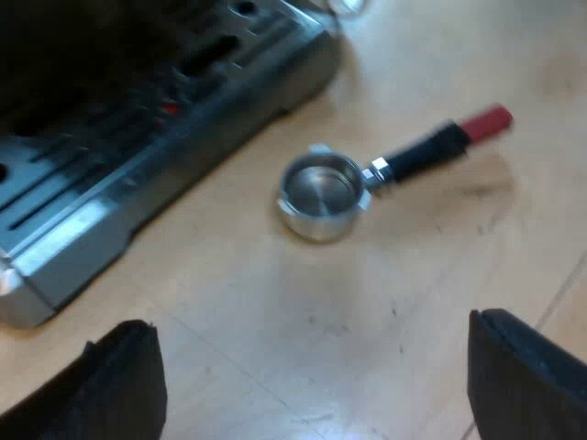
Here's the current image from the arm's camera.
Where along the depth axis is the coffee machine at pixel x=138, y=137, counting from the camera? In inches, please. Leave out the unit.

14.2

What's the distance from my viewpoint to the tabletop at pixel x=275, y=339? In inches, please. Leave out the unit.

14.1

Tell me whether the holder at pixel x=389, y=167 is closer to the camera than the spot at pixel x=378, y=48. Reply YES or NO.

YES.

